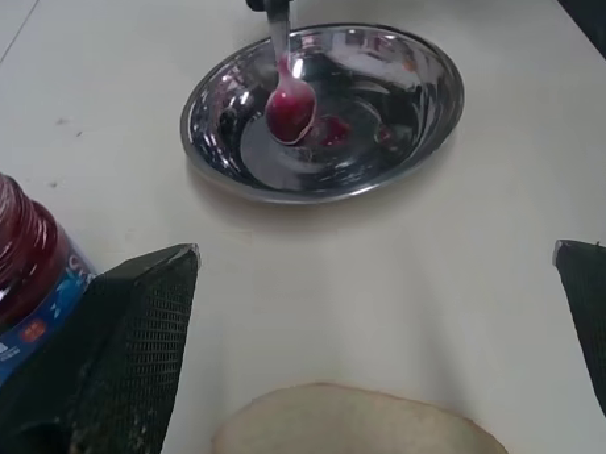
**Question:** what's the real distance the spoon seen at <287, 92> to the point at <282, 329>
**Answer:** 0.130 meters

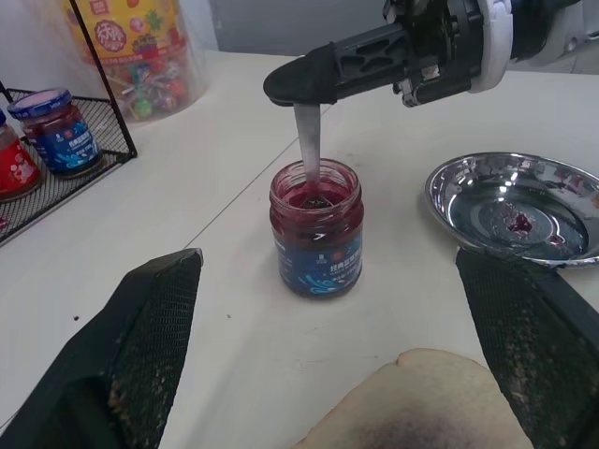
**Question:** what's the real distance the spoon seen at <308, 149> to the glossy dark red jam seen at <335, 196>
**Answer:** 0.032 meters

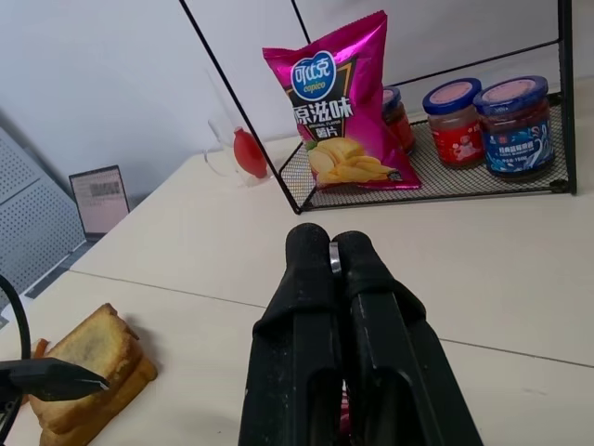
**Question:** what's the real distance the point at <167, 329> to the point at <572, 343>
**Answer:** 0.360 meters

